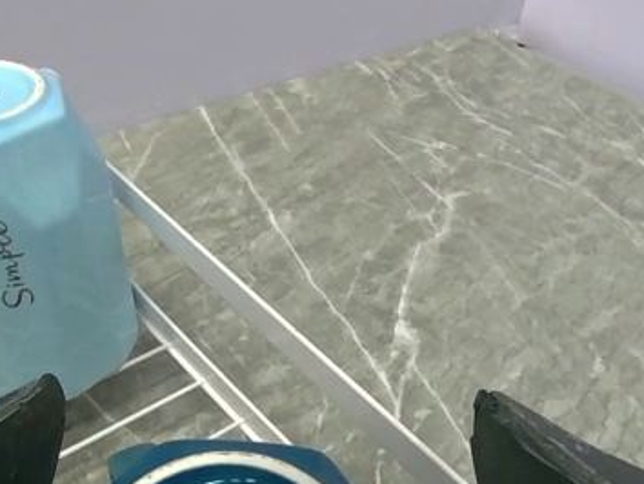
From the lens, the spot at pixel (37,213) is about 23 centimeters away.
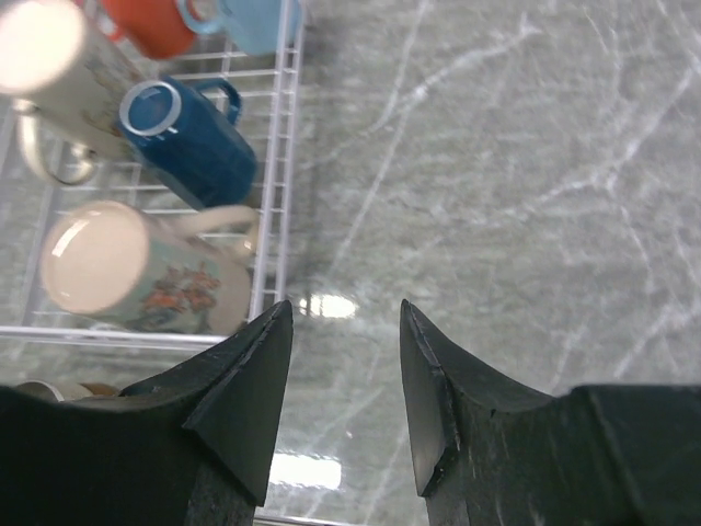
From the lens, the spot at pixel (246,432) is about 10 centimeters away.
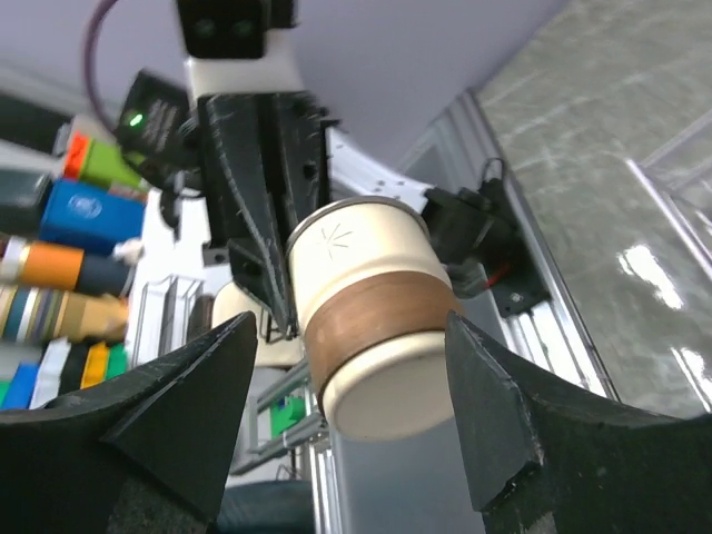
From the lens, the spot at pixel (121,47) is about 60 centimeters away.
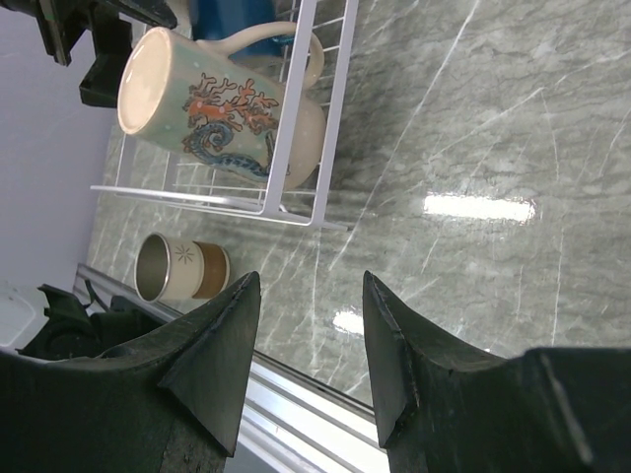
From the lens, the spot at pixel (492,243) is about 28 centimeters away.
